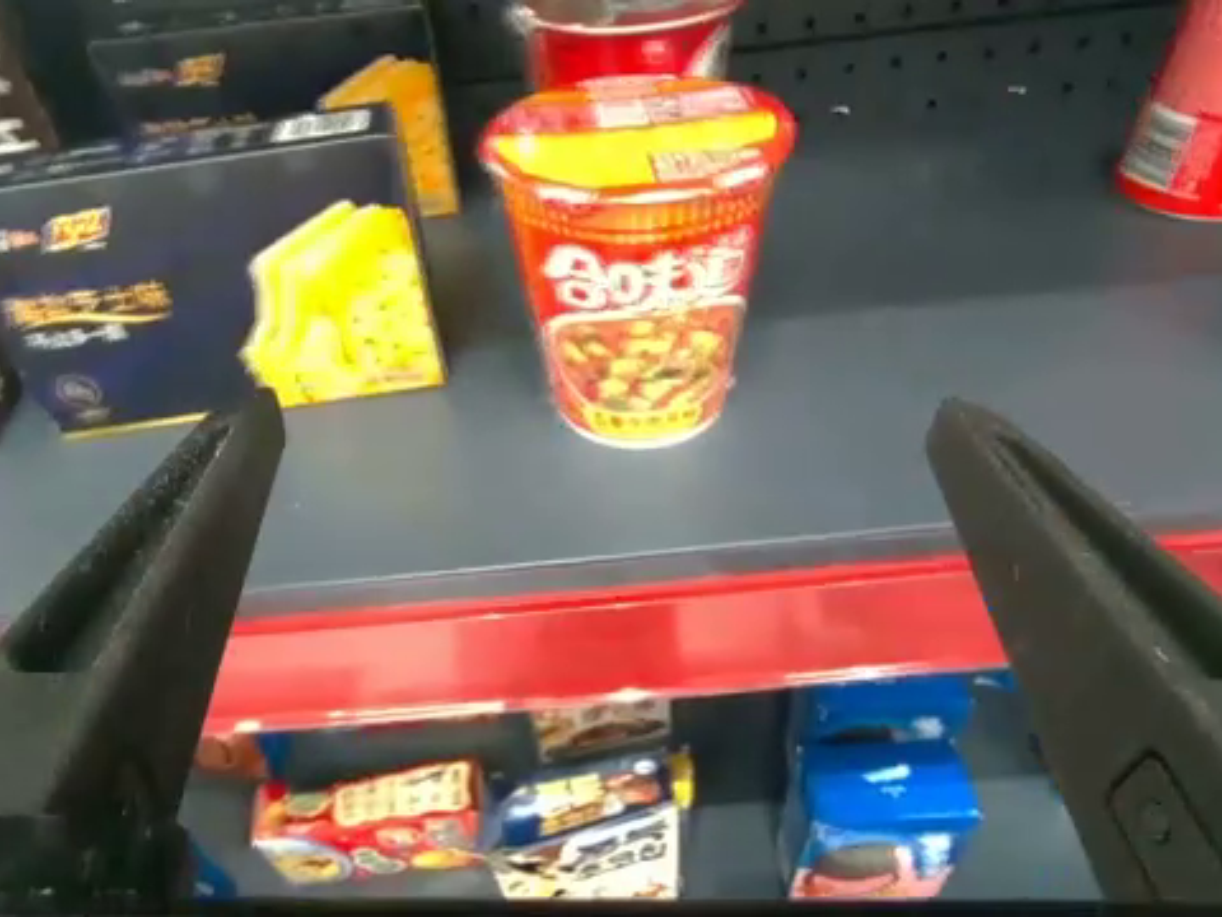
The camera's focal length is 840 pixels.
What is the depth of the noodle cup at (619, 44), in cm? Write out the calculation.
Physical size ≈ 8.6 cm
Edges: (523, 44), (726, 44)
Size in the image = 726 - 523 = 203 px
Distance from the camera = focal length · physical size / size in the image = 840 · 8.6 / 203 = 35.6 cm
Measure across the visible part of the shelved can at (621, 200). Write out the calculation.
Physical size ≈ 12.2 cm
Edges: (565, 417), (654, 77)
Size in the image = √((654 - 565)² + (417 - 77)²) = 351 px
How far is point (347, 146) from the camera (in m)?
0.273
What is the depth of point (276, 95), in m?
0.403
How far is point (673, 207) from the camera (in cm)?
22.9
